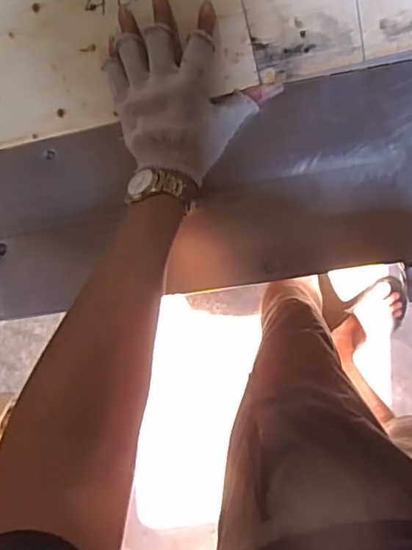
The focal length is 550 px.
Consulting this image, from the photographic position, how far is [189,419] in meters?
1.527

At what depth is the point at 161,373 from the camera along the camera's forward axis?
4.949 feet

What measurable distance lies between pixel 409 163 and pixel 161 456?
119.2 cm

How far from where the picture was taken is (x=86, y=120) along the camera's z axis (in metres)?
0.547

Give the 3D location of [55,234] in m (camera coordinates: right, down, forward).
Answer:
(-0.154, -0.046, 0.600)

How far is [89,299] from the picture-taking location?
0.436 m

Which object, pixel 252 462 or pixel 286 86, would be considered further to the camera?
pixel 252 462

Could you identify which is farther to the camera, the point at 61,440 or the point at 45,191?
the point at 45,191

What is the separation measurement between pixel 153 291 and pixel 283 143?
19.7 cm

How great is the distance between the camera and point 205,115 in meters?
0.505

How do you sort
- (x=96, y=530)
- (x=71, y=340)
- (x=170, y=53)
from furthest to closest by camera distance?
1. (x=170, y=53)
2. (x=71, y=340)
3. (x=96, y=530)

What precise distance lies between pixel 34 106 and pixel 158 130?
140 millimetres

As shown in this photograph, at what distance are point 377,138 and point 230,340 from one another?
3.459ft

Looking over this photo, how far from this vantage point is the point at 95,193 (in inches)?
22.91

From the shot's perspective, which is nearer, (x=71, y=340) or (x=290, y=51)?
(x=71, y=340)

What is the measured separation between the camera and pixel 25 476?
0.362m

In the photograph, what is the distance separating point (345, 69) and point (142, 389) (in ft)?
1.082

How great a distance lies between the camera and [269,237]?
0.557 meters

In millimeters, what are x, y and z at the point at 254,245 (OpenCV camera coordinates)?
(50, -31, 562)

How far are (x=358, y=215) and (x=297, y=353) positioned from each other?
0.203 m

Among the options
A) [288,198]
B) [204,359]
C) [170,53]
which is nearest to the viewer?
[170,53]

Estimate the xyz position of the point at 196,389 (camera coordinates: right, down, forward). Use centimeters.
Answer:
(-1.8, 28.9, 152.8)

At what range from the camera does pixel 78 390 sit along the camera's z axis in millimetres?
399
